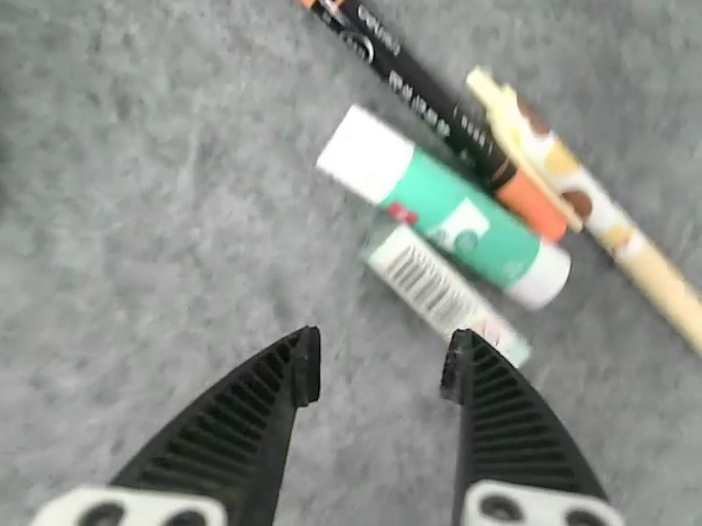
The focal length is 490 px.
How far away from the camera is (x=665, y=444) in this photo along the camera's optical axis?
0.622 ft

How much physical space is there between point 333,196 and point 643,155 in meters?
0.11

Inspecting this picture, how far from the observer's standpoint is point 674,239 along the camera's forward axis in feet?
0.58

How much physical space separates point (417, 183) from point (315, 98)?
0.04 m

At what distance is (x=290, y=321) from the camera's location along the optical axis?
16.1 centimetres

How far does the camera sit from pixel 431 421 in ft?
0.57

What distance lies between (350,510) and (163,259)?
0.11m

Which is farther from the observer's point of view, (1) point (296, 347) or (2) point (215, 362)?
(2) point (215, 362)

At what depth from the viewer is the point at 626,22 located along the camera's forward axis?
16.2cm

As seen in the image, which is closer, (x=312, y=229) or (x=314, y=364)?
(x=314, y=364)

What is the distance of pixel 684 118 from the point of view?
0.17 m

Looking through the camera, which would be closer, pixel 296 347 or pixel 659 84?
pixel 296 347

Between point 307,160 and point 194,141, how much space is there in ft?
0.11

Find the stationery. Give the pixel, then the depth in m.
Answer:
[444,209], 0.144 m

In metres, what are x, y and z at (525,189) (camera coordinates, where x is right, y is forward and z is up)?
(0.052, 0.157, 0.024)

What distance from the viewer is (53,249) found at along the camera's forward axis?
14.7 cm

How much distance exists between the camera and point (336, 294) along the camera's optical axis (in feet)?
0.53

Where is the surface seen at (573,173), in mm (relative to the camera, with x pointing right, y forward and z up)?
(67, 157, 28)
